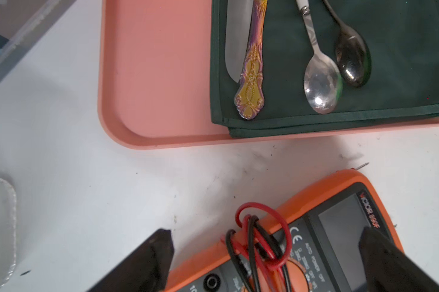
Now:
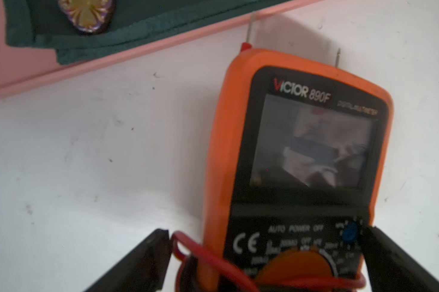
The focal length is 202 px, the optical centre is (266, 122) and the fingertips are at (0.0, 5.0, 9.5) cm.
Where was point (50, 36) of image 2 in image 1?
[229, 118]
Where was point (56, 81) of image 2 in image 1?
[222, 143]
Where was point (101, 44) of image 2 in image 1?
[251, 127]
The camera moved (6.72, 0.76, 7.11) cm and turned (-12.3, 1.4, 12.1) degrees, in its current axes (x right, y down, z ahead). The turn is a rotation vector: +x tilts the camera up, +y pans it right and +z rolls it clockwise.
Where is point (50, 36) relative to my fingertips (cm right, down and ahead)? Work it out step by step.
Same point in image 1: (229, 118)
Lens distortion: small
Corrected for the turn = (229, 118) rotated by (12.3, -1.4, -12.1) degrees = (218, 83)
Parallax in x = 218 − 50 = 168 px
Pixels from centre = 218 − 266 = -48 px
Depth = (focal length × move right − pixels from centre × move ahead) / parallax = (202 × 6.72 − (-48) × 7.11) / 168 = (1357.44 − (-341.28)) / 168 = 1698.72 / 168 = 10.1 cm
Right of the camera ≈ -10.8 cm
Down from the camera ≈ -4.1 cm
From the fingertips = (right, down, depth) − fingertips = (-10.8, -4.1, 10.1) − (0.0, 5.0, 9.5) = (-10.8, -9.1, 0.6) cm
Is that point where the fingertips would close? no
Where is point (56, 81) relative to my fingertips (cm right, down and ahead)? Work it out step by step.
Same point in image 1: (222, 143)
Lens distortion: small
Corrected for the turn = (222, 143) rotated by (12.3, -1.4, -12.1) degrees = (218, 109)
Parallax in x = 218 − 56 = 162 px
Pixels from centre = 218 − 266 = -48 px
Depth = (focal length × move right − pixels from centre × move ahead) / parallax = (202 × 6.72 − (-48) × 7.11) / 162 = (1357.44 − (-341.28)) / 162 = 1698.72 / 162 = 10.5 cm
Right of the camera = (x − centre x) × depth / focal length = (56 − 266) × 10.5 / 202 = -10.9 cm
Down from the camera = (y − centre y) × depth / focal length = (81 − 122) × 10.5 / 202 = -2.1 cm
From the fingertips = (right, down, depth) − fingertips = (-10.9, -2.1, 10.5) − (0.0, 5.0, 9.5) = (-10.9, -7.1, 1.0) cm
Is that point where the fingertips would close? no
